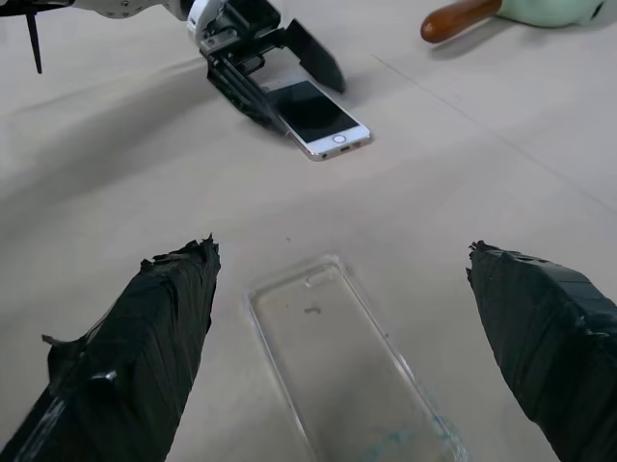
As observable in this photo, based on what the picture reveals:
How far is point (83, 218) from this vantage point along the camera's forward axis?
0.247 meters

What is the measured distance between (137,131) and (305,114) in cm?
13.7

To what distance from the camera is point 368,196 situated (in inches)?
9.89

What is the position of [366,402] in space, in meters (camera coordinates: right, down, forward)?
(0.028, 0.076, 0.166)

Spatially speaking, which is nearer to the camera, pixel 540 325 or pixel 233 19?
pixel 540 325

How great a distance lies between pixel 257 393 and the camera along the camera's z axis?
0.561 ft

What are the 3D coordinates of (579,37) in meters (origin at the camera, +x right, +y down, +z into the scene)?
(0.280, -0.197, 0.381)

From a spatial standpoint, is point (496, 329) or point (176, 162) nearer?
point (496, 329)

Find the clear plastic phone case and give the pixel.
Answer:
(351, 371)

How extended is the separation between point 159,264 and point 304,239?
0.153 meters

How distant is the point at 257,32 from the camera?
0.309m

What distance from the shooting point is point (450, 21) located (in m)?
0.366

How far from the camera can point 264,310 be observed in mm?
200

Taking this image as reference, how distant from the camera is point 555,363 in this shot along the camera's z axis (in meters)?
0.065

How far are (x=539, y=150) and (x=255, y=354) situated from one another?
244 mm

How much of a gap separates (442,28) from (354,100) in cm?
13.2

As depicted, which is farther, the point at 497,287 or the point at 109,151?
the point at 109,151

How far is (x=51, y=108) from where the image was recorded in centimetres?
33.7
